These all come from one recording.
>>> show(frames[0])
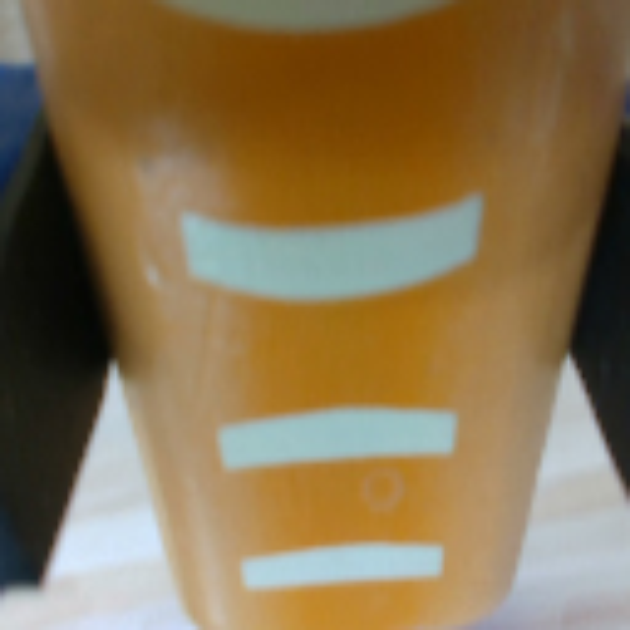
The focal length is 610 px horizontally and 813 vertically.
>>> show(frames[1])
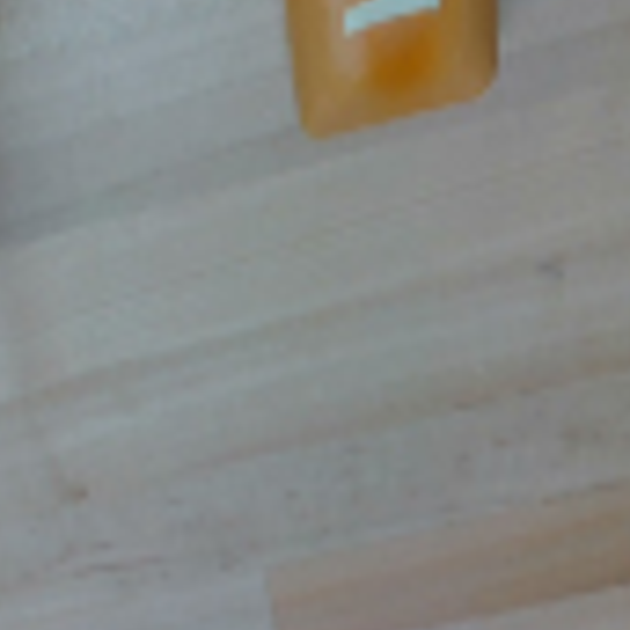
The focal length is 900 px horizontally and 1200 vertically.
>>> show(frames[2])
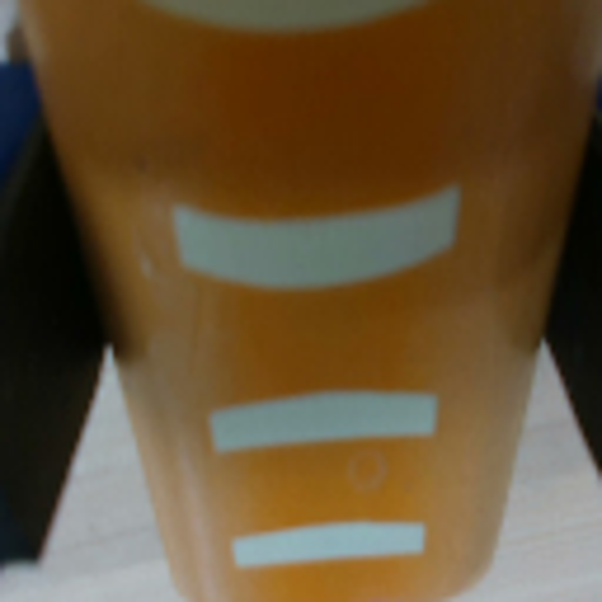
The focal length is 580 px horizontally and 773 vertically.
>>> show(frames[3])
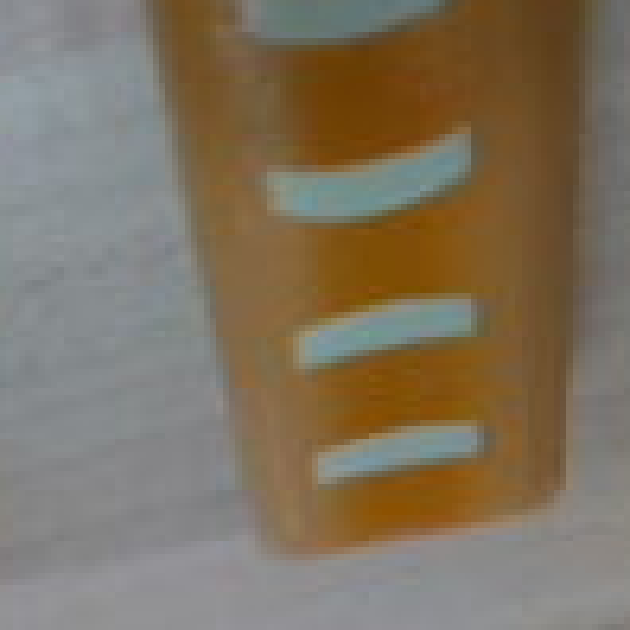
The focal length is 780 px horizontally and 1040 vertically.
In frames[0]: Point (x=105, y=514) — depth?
0.361 m

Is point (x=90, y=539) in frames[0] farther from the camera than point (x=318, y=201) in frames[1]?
yes

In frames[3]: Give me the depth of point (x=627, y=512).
0.143 m

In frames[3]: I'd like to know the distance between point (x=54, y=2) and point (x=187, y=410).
0.053 m

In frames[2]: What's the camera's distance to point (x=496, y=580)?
0.114 m

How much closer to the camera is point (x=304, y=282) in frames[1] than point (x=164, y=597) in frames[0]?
0.149 m

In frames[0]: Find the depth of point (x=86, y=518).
0.363 m

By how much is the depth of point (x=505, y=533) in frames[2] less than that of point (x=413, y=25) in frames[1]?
0.087 m

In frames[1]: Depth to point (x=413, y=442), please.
0.282 m

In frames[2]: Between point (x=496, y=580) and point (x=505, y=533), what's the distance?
0.012 m

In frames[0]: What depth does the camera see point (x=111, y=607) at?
0.408 m

